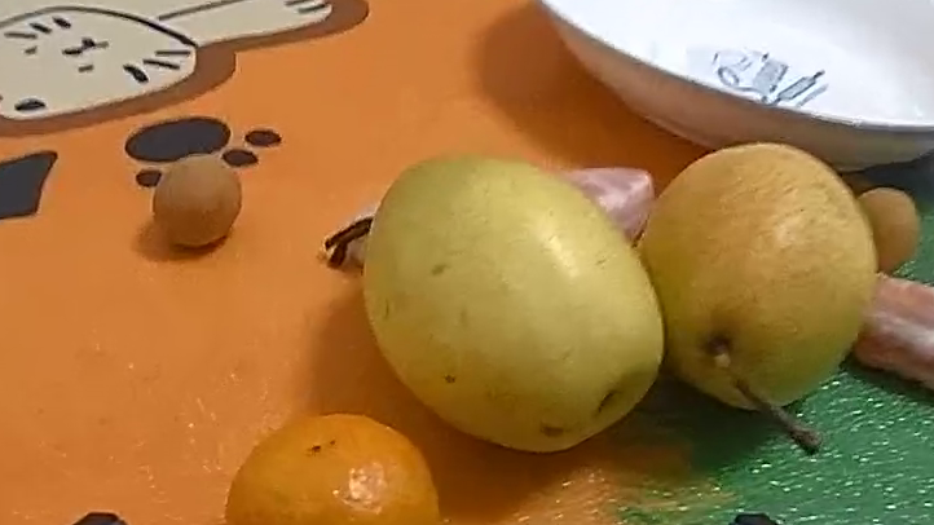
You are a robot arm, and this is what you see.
Scanning the picture left to right like English text, which would you reach first, the tangerine at (334, 504) or the yellow pear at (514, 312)? -> The tangerine
With x increasing rightward in the image, would sorting the list [the tangerine at (334, 504), the yellow pear] by descending x leave it unchanged? -> No
Suppose the image were accidentally flipped left-to-right. On which side of centre would the white bowl at (736, 38) then be, right or left? -> Left
Rotate this image 180 degrees: would the yellow pear then appear higher than the tangerine at (334, 504)? -> No
